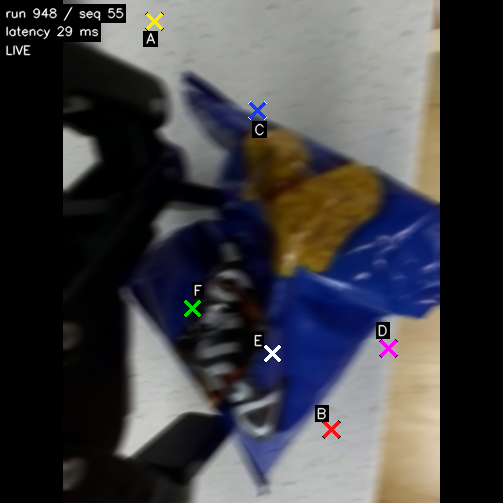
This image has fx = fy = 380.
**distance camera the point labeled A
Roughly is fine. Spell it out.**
twenty-one centimetres

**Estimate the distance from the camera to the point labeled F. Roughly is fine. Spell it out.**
thirteen centimetres

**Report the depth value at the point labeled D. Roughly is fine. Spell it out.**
seventeen centimetres

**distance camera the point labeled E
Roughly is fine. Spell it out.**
twelve centimetres

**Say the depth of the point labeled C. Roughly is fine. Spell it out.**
nineteen centimetres

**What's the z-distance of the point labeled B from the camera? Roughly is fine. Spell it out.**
eighteen centimetres

